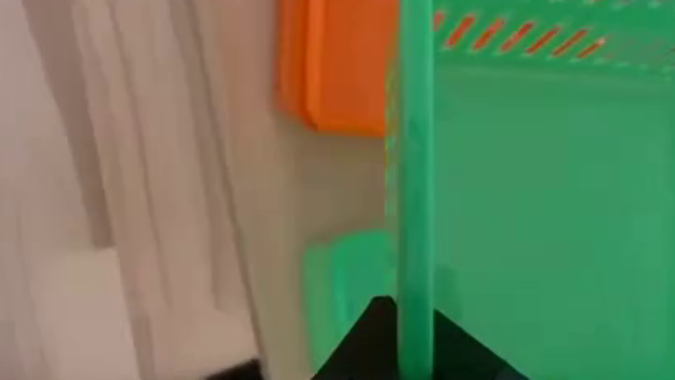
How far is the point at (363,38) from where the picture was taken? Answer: 0.279 m
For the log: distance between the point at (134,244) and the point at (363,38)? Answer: 0.201 m
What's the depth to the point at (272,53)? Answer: 0.245 m
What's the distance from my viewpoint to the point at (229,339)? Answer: 0.390 m
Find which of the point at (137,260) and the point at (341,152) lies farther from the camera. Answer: The point at (137,260)
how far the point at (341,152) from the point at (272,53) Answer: 0.056 m
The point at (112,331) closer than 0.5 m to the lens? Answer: Yes
